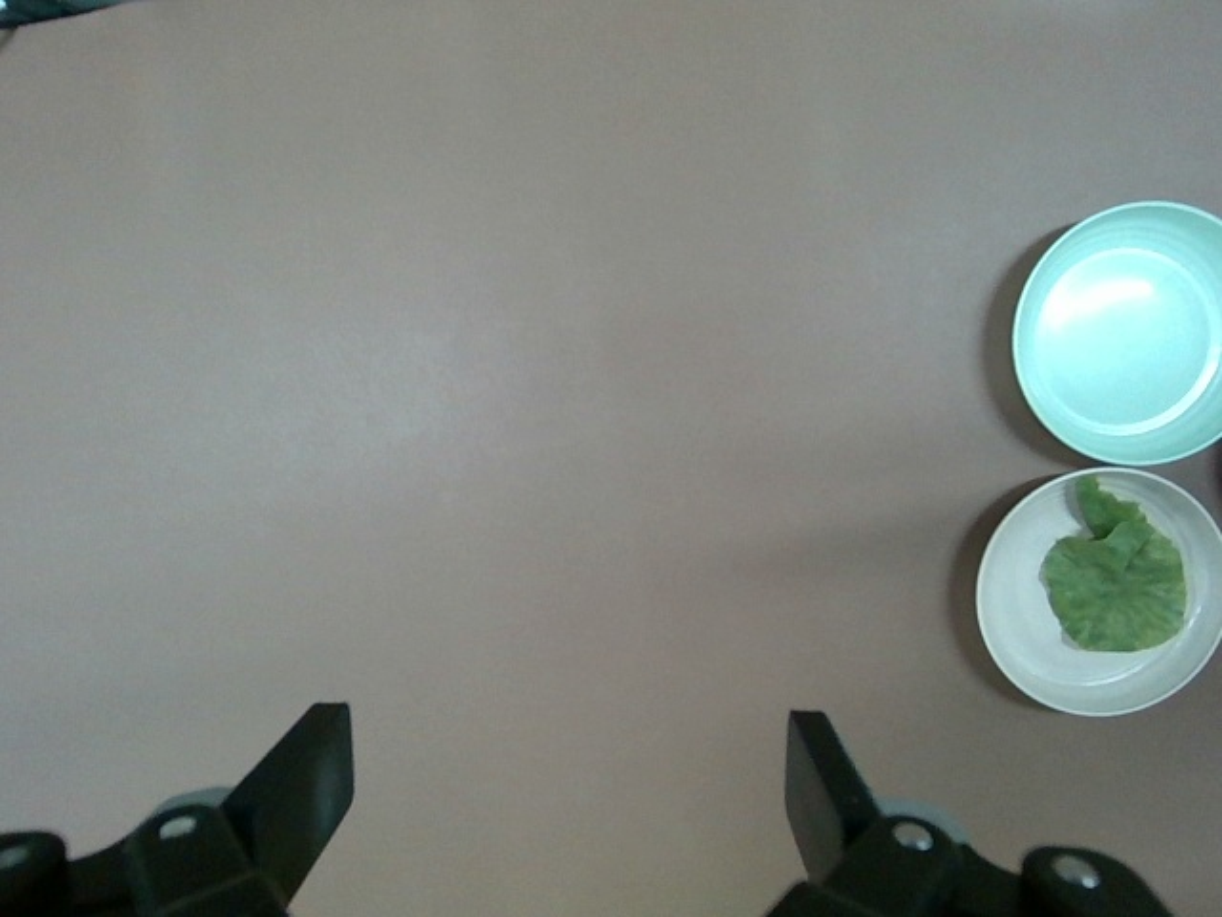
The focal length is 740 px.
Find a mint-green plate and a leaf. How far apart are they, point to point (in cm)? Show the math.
Mint-green plate: at (1117, 319), depth ≈ 57.4 cm
Leaf: at (1117, 591), depth ≈ 58.3 cm
Gap in the image plane ≈ 21.4 cm
Depth gap = 58.3 - 57.4 = 0.9 cm
Total distance = sqrt(gap in the image plane^2 + depth gap^2) = sqrt(21.4^2 + 0.9^2) = 21.4 cm
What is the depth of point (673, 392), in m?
0.590
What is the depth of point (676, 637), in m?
0.605
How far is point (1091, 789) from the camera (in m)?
0.609
